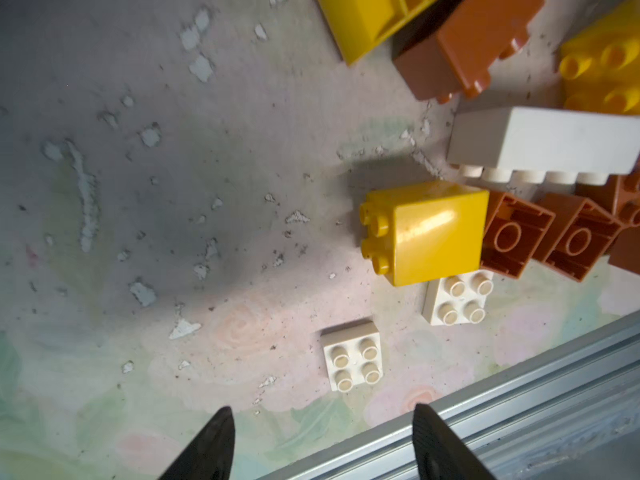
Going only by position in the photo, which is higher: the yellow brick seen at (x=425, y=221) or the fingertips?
The yellow brick seen at (x=425, y=221) is higher in the photo.
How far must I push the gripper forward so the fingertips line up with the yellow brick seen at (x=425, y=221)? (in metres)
Close to 0.037m.
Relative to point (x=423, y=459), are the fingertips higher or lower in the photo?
The fingertips are higher in the photo.
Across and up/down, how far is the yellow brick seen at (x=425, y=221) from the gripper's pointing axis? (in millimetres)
Move the gripper 40mm to the right and 54mm up.
